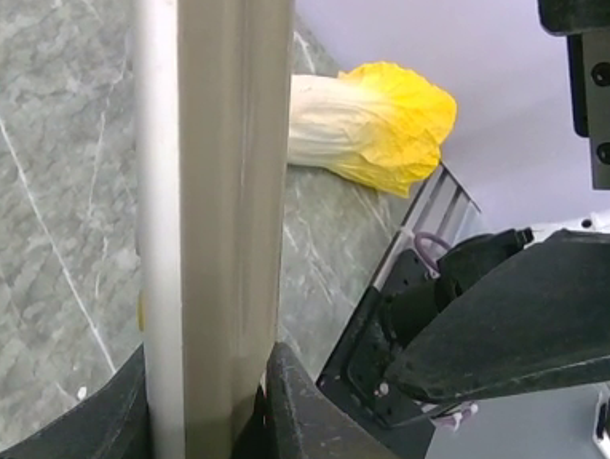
Pick the nearer of the spot at pixel (454,291) and the spot at pixel (61,301).
A) the spot at pixel (61,301) B) the spot at pixel (454,291)
A
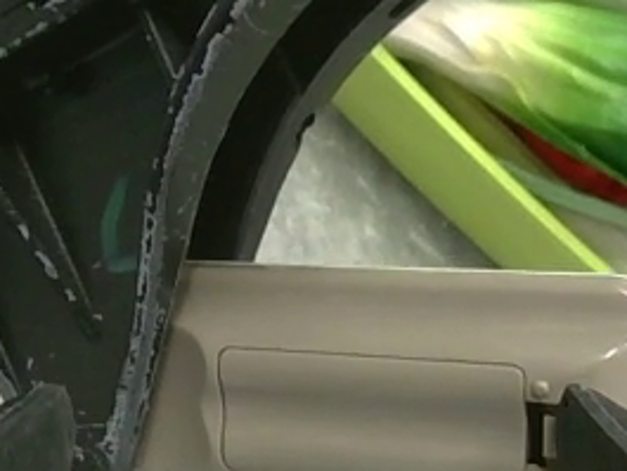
Pick the nearer of the spot at pixel (138,396) and the spot at pixel (538,195).
A) the spot at pixel (538,195) B) the spot at pixel (138,396)
B
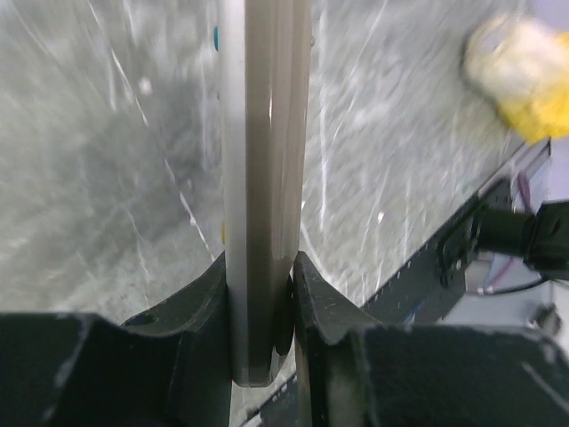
Pick the nearer of the spot at pixel (153,304) and the spot at pixel (535,262).
A) the spot at pixel (535,262) B) the spot at pixel (153,304)
B
